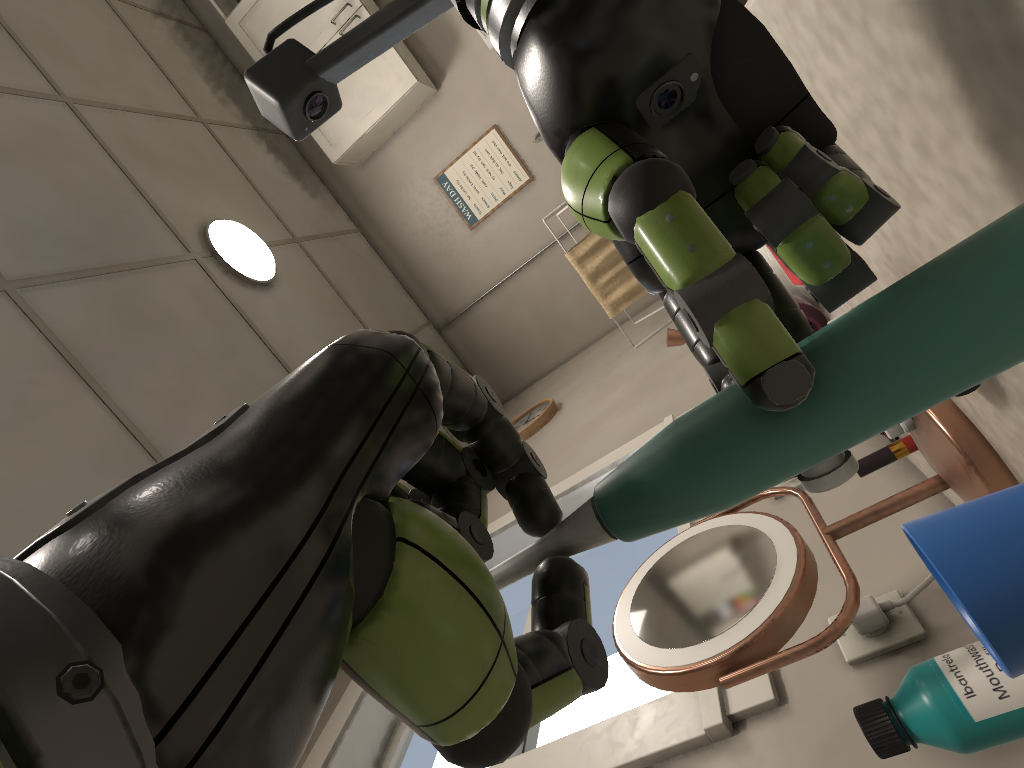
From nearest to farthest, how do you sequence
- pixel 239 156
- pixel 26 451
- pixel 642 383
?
pixel 26 451
pixel 642 383
pixel 239 156

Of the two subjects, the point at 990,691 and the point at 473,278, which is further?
the point at 473,278

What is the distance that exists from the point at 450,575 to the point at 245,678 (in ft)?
0.123

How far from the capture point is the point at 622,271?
219.5 centimetres

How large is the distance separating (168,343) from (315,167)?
1.823 metres

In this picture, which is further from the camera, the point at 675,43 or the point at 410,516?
the point at 675,43

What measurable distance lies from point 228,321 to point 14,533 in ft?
3.221

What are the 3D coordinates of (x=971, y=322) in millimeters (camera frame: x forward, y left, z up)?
(122, -95, 13)

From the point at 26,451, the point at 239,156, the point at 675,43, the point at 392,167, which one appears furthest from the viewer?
the point at 392,167

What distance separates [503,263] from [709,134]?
3.054 m

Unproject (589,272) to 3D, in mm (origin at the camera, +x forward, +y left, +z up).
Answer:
(2217, -292, 419)

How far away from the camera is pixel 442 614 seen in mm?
97

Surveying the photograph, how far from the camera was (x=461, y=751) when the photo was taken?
0.111 meters

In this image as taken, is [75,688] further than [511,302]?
No

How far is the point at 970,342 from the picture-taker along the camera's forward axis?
0.402 feet

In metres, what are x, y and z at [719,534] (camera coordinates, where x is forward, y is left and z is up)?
(0.605, -0.213, -0.155)

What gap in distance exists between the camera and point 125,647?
0.207 ft

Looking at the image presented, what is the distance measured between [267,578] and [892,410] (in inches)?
5.12

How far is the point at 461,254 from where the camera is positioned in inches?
126.62

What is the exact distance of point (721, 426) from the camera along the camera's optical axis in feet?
0.472

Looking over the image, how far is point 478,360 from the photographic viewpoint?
3390 millimetres

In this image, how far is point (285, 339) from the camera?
7.229 ft

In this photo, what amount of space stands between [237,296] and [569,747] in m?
1.885
